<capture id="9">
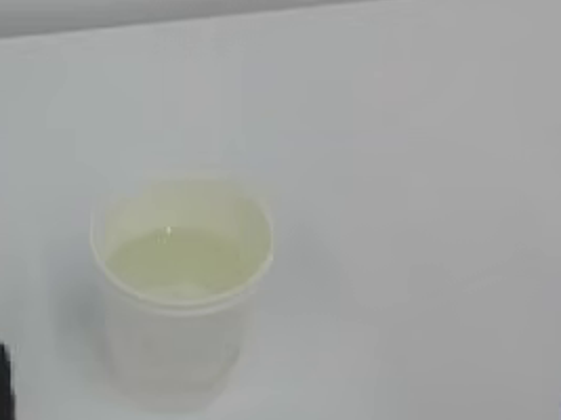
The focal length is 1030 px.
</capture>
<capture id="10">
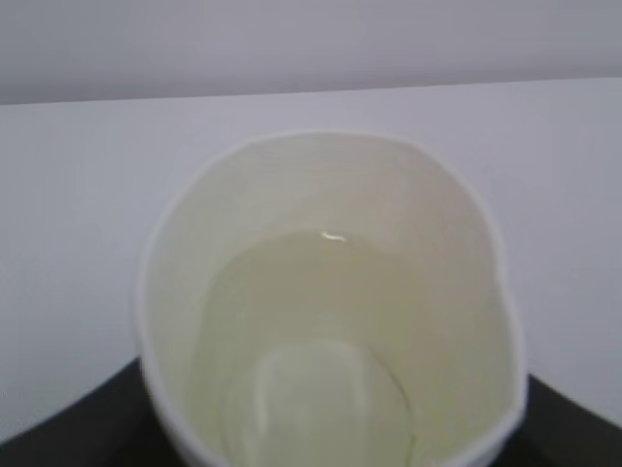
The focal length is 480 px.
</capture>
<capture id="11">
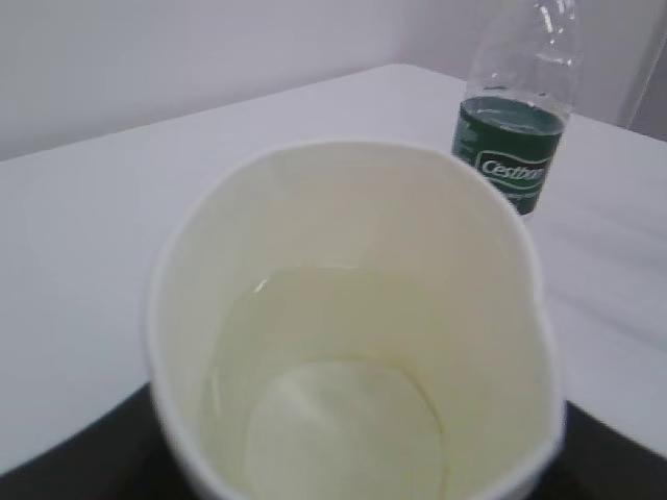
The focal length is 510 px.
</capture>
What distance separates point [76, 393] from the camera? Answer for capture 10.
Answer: 15.8cm.
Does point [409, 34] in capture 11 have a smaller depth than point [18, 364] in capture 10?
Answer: No.
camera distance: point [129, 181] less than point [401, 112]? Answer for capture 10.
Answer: Yes.
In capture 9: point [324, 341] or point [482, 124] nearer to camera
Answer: Point [324, 341].
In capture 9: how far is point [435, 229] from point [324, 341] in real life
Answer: 9.9cm.
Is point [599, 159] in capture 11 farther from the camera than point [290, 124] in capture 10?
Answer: Yes.
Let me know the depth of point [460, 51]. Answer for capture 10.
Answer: 38.1cm.
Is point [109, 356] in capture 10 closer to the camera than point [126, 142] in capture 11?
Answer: Yes.
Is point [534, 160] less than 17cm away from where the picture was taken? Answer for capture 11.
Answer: No.
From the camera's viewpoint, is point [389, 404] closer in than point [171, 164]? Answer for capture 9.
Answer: Yes.
